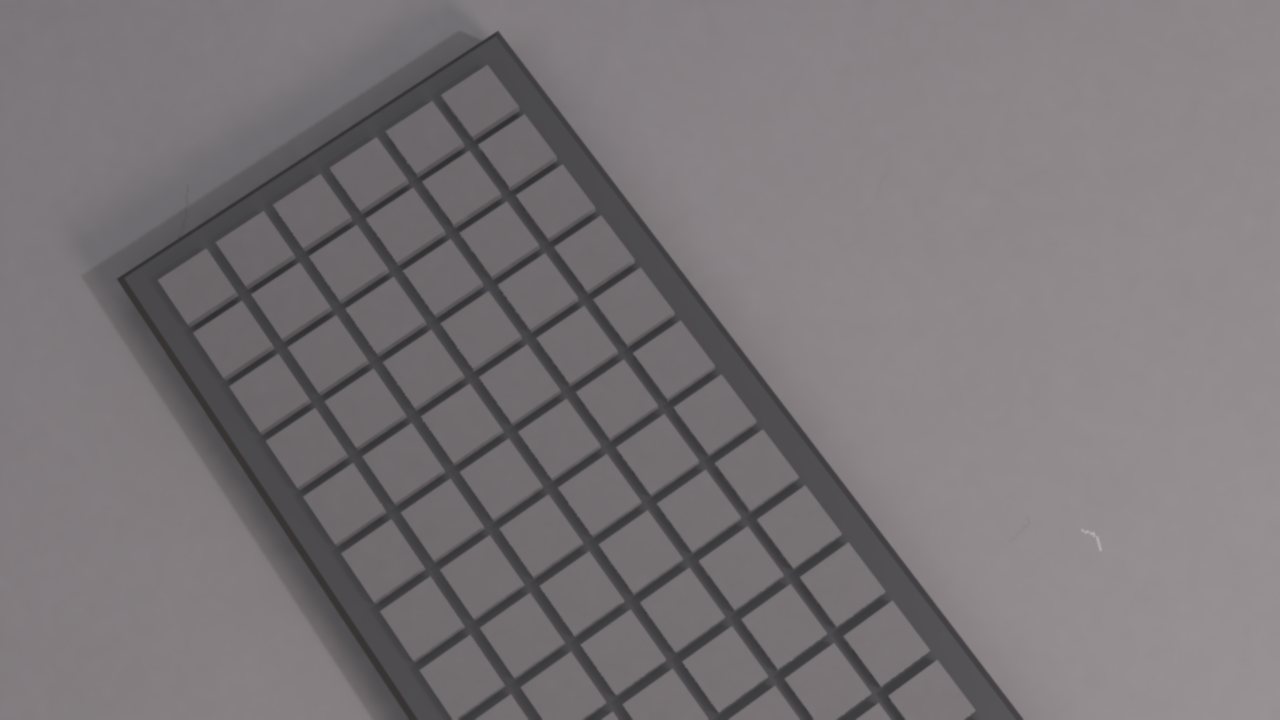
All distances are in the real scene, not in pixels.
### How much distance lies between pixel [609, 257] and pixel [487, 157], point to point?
4.6 centimetres

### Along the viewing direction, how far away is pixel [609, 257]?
53.5 centimetres

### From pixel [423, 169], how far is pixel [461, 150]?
1.3 centimetres

